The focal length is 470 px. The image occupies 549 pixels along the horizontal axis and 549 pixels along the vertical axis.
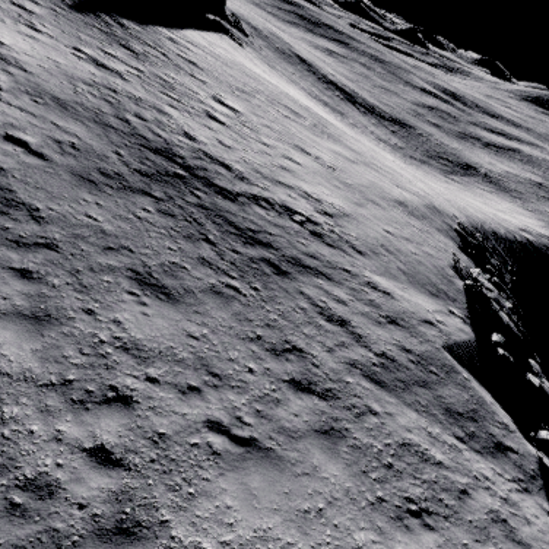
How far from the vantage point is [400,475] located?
9181 mm

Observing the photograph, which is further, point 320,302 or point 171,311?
point 320,302

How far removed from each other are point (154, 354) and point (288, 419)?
9.47 ft

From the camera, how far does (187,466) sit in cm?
766

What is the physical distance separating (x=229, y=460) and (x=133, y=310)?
368 centimetres

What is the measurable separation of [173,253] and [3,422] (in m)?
5.68

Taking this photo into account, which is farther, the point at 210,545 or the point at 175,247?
the point at 175,247

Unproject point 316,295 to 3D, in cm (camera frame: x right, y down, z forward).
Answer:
(119, 57, 1308)

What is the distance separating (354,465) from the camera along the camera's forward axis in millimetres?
8941

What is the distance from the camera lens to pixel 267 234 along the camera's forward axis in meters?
14.7

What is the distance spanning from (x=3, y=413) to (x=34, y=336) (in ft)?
5.19

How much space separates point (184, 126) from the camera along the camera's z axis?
18.4 m

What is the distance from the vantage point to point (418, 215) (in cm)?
2454

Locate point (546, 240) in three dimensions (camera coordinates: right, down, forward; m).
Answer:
(31.60, -4.04, 52.35)

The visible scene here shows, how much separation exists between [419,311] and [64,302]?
10.6 m

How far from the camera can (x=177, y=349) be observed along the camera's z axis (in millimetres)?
9460

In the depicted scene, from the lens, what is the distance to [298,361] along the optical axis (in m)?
10.6

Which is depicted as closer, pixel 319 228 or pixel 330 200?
pixel 319 228

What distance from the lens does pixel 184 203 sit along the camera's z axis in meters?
13.9

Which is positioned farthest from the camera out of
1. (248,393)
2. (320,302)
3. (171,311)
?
(320,302)

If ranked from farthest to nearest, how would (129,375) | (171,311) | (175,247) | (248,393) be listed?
(175,247) → (171,311) → (248,393) → (129,375)

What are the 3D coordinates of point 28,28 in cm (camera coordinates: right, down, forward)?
(-1009, -1018, 1948)

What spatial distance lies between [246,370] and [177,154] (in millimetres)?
9389
